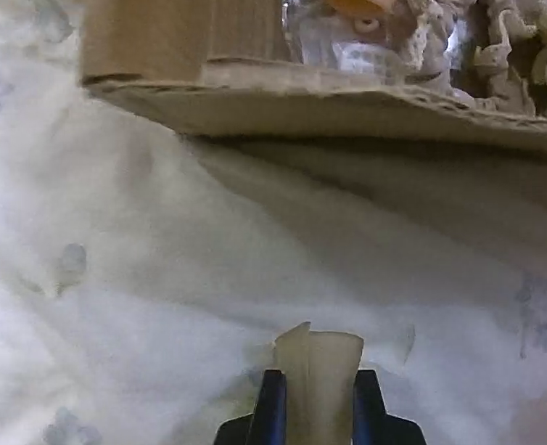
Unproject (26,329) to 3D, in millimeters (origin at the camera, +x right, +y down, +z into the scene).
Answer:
(-81, 32, 126)

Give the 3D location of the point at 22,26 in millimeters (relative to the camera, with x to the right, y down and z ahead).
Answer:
(-103, -81, 149)

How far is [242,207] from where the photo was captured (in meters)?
0.14

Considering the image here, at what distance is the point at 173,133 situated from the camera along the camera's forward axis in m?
0.14

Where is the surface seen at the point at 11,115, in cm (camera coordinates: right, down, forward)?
(-9.5, -4.1, 14.0)

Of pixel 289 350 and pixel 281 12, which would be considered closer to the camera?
pixel 289 350

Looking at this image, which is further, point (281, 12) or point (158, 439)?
point (281, 12)

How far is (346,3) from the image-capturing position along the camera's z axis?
13.5 centimetres

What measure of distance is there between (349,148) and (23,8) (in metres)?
0.15

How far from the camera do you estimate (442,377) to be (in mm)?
130

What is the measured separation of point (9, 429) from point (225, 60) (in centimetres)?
14.2

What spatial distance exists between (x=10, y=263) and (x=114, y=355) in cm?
4.8

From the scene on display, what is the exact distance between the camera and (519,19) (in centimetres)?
13.3

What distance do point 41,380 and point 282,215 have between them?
0.09m

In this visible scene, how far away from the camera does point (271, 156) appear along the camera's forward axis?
0.452ft

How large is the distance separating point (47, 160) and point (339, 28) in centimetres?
10.7

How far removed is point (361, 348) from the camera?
0.12 metres

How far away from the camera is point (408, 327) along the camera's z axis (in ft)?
0.43

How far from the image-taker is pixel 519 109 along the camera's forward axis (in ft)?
0.46

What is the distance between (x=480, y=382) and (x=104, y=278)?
126 millimetres

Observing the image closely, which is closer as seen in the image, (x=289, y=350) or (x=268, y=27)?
(x=289, y=350)
